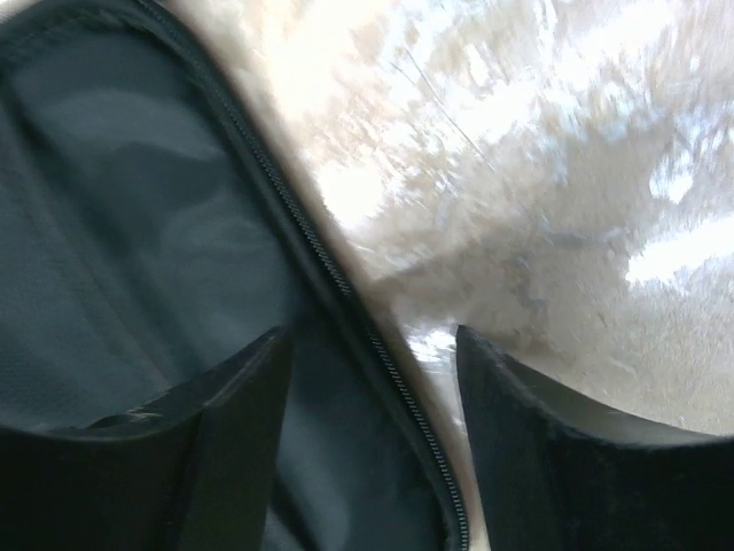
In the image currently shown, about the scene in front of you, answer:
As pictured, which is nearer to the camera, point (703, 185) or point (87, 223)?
point (703, 185)

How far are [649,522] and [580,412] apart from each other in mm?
30

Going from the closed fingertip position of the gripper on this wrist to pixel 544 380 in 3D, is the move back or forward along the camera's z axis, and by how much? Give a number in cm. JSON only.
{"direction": "back", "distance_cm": 5.3}

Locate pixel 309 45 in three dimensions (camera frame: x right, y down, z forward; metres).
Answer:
(-0.021, -0.075, 0.142)

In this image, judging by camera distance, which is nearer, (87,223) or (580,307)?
(580,307)

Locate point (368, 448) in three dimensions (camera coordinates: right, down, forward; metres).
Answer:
(-0.003, 0.062, 0.170)

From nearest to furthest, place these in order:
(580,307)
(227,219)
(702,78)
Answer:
1. (702,78)
2. (580,307)
3. (227,219)

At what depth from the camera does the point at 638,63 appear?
0.111 metres

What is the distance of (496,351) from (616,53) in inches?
3.20

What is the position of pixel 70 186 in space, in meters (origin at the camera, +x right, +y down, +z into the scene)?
(-0.115, -0.036, 0.167)

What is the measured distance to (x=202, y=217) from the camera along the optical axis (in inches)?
6.31

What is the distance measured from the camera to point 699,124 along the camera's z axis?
11.0 cm

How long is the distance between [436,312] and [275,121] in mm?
85

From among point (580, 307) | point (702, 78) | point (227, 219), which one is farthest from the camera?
point (227, 219)

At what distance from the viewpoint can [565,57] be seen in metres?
0.116

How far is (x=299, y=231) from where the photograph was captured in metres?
0.157

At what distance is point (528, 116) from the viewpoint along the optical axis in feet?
0.407

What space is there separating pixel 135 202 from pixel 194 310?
1.75 inches

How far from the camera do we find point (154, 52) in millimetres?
151

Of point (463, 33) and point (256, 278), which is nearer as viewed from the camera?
point (463, 33)

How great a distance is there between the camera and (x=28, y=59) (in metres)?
0.153

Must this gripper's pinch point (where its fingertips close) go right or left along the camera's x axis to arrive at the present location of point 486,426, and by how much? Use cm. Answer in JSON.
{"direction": "right", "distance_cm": 2.8}

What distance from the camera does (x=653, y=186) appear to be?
0.117m

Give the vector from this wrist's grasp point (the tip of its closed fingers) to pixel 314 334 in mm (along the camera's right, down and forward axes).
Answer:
(-21, 1, 16)

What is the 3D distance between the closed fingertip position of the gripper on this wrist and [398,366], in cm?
2.1

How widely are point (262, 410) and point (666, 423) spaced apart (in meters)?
0.118

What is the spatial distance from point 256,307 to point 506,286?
8.8cm
